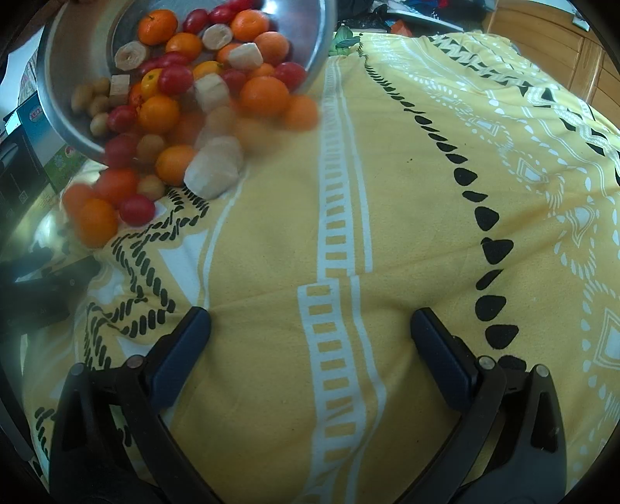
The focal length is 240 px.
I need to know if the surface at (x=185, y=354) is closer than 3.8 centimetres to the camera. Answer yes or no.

no

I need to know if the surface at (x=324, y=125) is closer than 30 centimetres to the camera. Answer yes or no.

yes

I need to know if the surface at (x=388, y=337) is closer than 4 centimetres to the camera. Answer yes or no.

no

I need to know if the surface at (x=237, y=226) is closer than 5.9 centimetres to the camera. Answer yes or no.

no

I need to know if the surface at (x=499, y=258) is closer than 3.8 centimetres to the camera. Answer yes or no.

no

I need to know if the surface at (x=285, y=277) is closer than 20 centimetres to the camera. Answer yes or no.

yes

